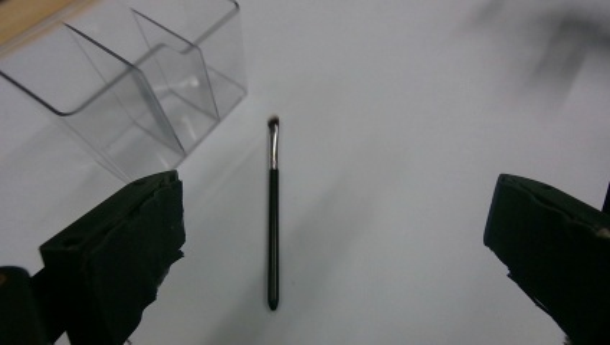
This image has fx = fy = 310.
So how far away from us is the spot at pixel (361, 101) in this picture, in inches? 11.4 in
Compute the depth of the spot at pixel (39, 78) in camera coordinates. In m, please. 0.270 m
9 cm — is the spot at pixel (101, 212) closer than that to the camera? Yes
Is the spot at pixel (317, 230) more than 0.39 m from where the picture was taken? No
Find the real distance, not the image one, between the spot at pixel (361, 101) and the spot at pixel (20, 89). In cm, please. 23.7 cm
